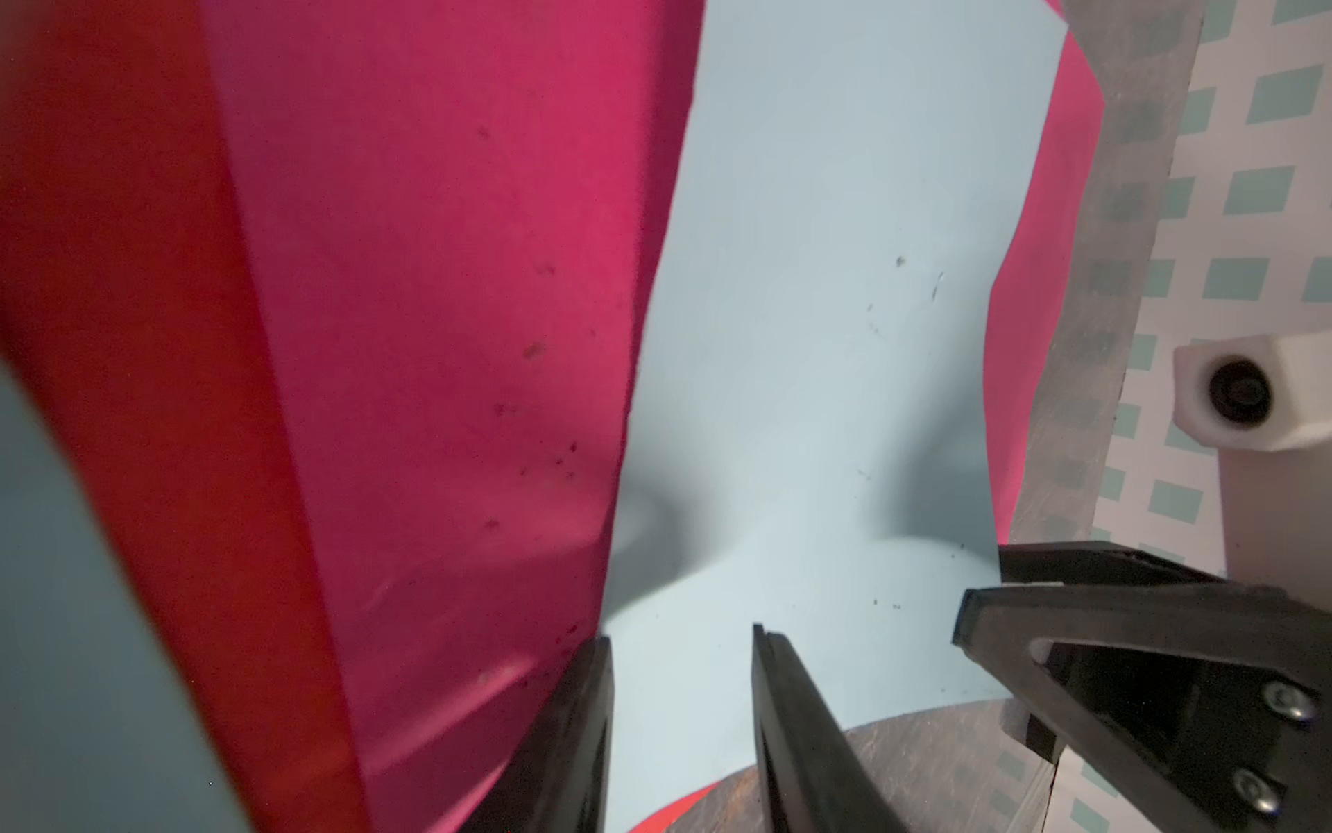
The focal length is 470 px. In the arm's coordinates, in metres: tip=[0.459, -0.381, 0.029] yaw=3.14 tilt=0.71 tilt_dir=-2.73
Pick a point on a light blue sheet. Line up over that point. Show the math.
Light blue sheet: at (802, 516)
Where the gripper would land: (648, 644)
Error right in the image: about 0.045 m
Error up in the image: about 0.017 m
Image right, in the arm's axes = (cos(yaw), sin(yaw)) = (cos(3.14), sin(3.14)) = (-1.000, 0.002)
Image up, in the arm's axes = (-sin(yaw), cos(yaw)) = (-0.002, -1.000)
Move = error right * image right + error up * image up = 0.045 * (-1.000, 0.002) + 0.017 * (-0.002, -1.000) = (-0.045, -0.017) m
Goal = tip + move = (0.459, -0.381) + (-0.045, -0.017) = (0.414, -0.398) m
Length of the move = sqrt((-0.045)^2 + (-0.017)^2) = 0.048 m
Lined up to begin with (within 0.02 m)? 0.048 >= 0.02, so no
